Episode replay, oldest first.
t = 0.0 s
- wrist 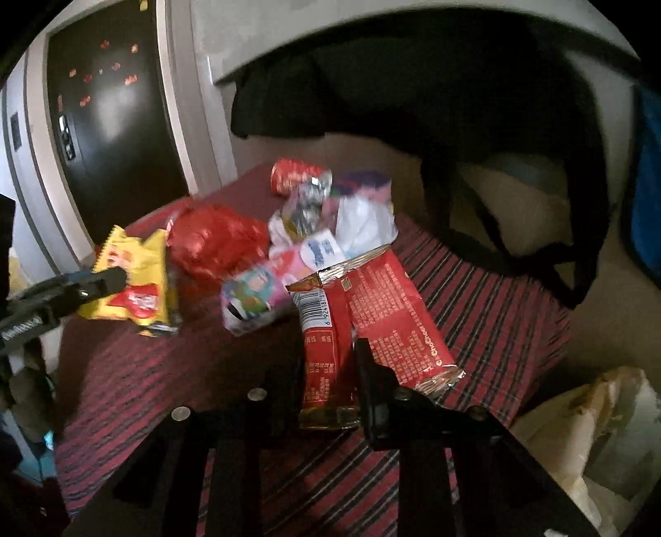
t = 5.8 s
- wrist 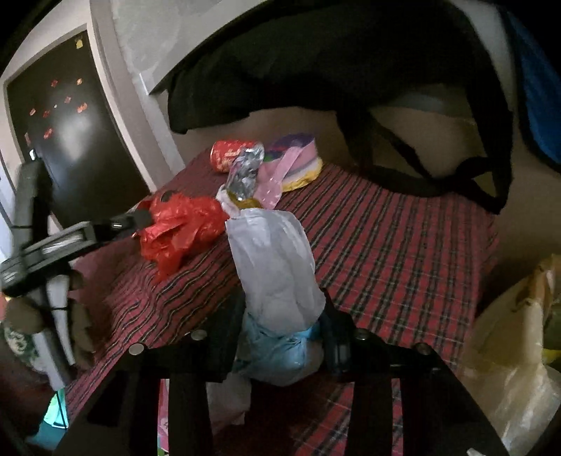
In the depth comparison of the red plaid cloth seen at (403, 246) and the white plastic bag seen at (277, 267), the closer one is the white plastic bag.
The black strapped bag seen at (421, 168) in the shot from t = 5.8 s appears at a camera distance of 0.216m.
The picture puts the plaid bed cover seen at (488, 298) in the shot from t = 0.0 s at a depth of 0.207m.
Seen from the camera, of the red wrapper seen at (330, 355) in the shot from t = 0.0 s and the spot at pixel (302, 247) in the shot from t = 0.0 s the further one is the spot at pixel (302, 247) in the shot from t = 0.0 s.
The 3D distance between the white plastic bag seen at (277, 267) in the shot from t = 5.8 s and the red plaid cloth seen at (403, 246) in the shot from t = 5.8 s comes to 0.136m.
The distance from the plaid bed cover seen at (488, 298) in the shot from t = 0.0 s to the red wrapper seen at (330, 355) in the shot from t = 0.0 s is 0.180m.
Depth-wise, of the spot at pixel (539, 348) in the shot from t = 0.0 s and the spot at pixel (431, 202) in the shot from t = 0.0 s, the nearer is the spot at pixel (539, 348) in the shot from t = 0.0 s.
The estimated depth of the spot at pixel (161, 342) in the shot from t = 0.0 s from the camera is 0.200m.
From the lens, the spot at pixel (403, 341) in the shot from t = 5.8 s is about 0.116m away.
